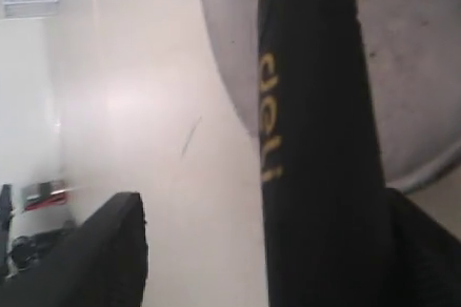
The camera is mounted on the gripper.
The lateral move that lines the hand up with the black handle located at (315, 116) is 0.4 in right.
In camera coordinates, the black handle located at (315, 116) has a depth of 3.5 in.
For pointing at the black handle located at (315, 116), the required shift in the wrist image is up.
